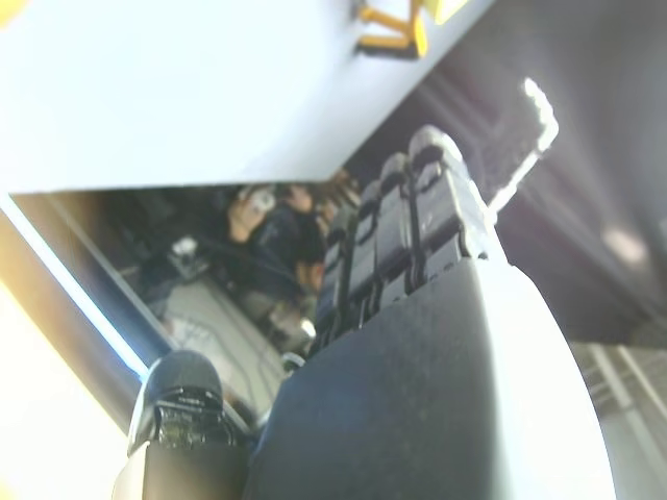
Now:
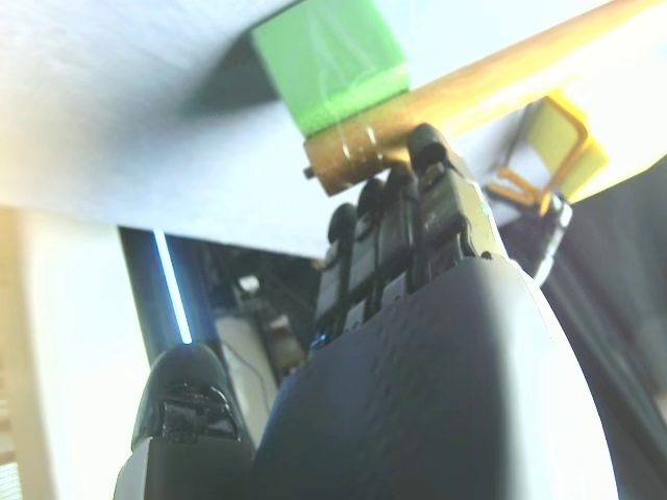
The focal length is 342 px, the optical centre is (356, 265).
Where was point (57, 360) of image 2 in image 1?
out of view
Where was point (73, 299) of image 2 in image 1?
out of view
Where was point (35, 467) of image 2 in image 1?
out of view
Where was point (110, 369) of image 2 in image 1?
[1, 365]
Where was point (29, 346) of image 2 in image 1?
out of view
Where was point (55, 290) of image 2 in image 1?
out of view
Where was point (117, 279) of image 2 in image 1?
out of view
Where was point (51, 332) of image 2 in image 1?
out of view
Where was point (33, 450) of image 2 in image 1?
out of view
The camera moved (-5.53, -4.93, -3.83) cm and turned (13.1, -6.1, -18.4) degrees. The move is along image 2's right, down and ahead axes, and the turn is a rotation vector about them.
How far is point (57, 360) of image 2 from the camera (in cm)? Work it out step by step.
Match in image 1: out of view, so can't triangulate
Depth: about 34.0 cm
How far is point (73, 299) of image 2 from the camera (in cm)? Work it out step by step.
Match in image 1: out of view, so can't triangulate
Depth: about 36.0 cm
